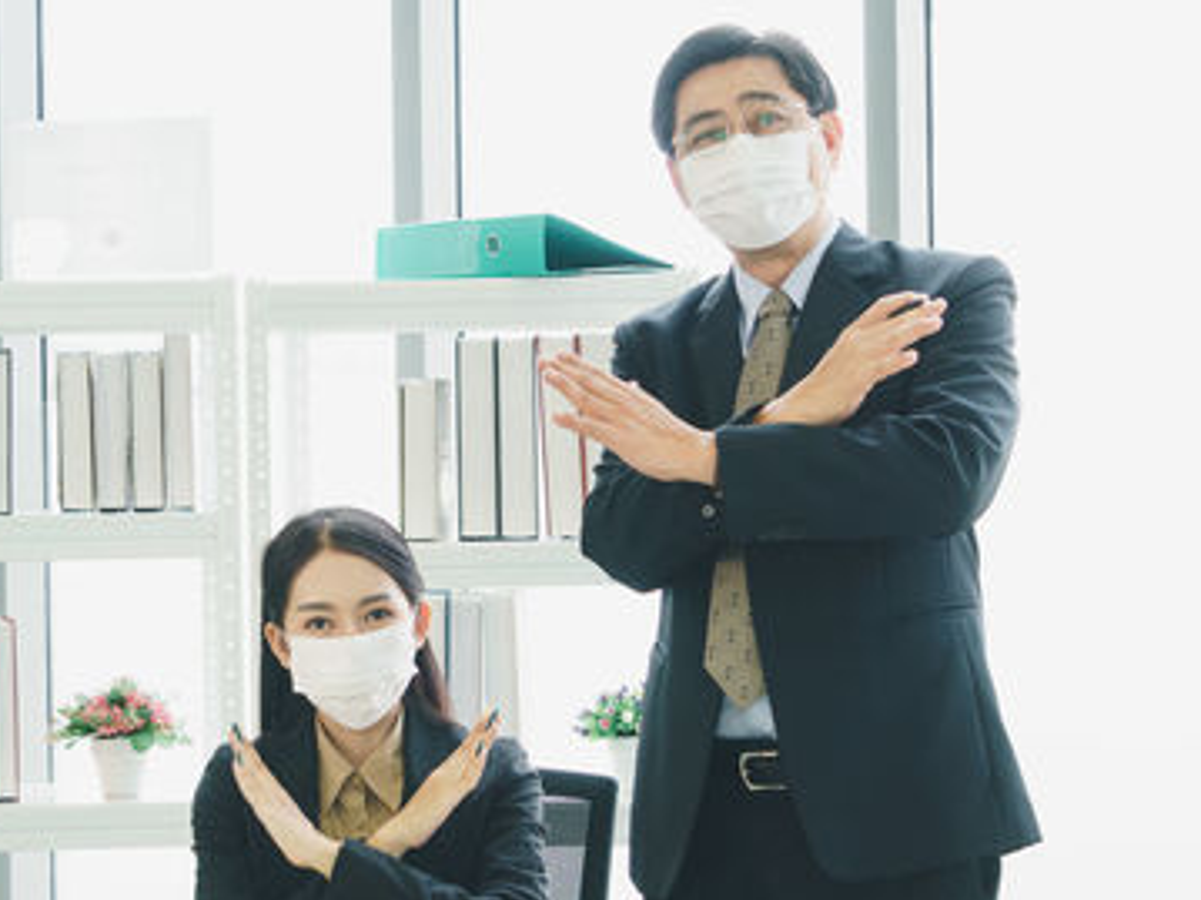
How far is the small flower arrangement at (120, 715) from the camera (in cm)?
328.9
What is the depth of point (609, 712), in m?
3.30
